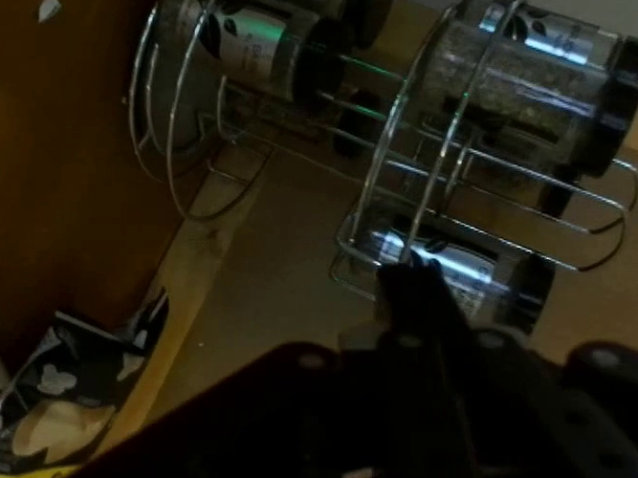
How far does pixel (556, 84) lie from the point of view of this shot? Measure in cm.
30.1
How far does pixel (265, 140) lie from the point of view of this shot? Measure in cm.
46.0
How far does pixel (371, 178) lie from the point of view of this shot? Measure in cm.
33.1
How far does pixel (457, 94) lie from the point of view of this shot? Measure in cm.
30.8
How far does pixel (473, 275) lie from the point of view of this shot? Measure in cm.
32.8
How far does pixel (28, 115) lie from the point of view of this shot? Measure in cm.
30.3
